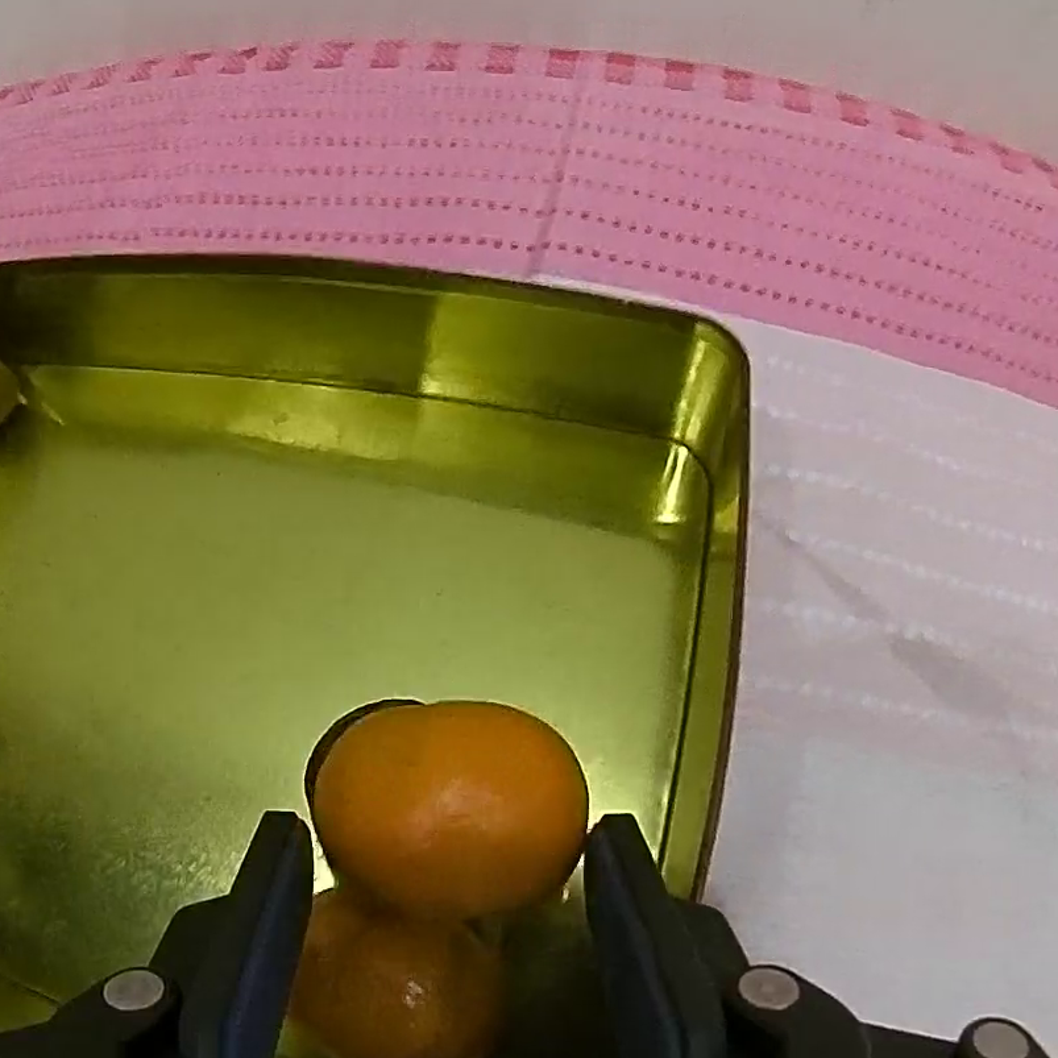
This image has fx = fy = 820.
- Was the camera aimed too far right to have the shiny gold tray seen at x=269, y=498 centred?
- Yes
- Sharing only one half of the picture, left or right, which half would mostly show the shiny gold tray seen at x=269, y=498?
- Left
